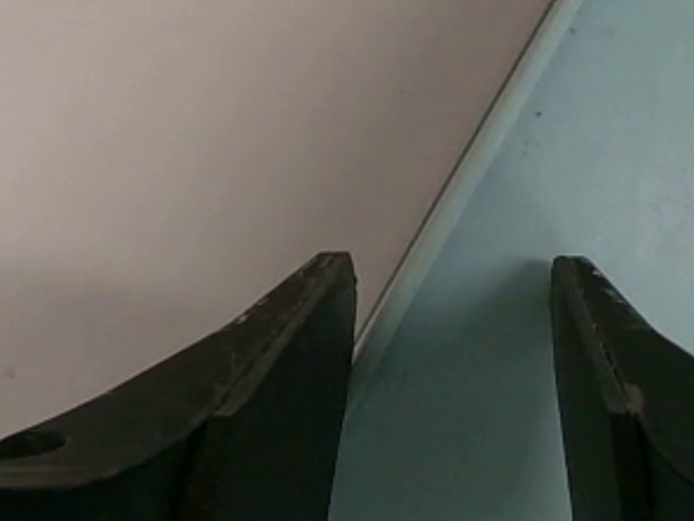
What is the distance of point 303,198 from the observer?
1.039 feet

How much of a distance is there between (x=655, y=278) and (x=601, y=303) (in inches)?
1.63

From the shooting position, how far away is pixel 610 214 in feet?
0.494

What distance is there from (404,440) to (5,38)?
0.235 m

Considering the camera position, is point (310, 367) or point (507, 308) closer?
point (310, 367)

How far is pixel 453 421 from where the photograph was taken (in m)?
0.152

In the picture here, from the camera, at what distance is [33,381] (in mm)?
320

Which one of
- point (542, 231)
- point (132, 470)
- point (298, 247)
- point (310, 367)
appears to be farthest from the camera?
point (298, 247)

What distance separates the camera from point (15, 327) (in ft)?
1.053

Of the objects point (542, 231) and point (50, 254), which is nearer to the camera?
point (542, 231)

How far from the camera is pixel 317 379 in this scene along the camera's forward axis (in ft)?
0.383

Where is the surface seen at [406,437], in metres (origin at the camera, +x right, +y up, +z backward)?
(0.010, -0.029, -0.153)

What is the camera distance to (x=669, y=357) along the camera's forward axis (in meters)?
0.095

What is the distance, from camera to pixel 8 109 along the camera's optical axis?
323 mm

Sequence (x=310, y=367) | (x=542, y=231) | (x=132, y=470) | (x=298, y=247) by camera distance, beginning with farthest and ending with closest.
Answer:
(x=298, y=247), (x=542, y=231), (x=310, y=367), (x=132, y=470)

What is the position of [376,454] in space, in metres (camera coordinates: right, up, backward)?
(0.005, -0.031, -0.152)

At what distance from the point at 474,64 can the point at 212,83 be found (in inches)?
3.54

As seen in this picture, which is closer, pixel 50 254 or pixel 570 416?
pixel 570 416

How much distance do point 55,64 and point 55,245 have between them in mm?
60

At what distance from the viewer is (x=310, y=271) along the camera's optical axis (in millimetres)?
137

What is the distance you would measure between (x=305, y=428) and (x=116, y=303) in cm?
22.0

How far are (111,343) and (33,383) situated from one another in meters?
0.027

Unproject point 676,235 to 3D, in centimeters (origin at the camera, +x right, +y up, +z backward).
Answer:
(5.6, 0.4, -15.0)
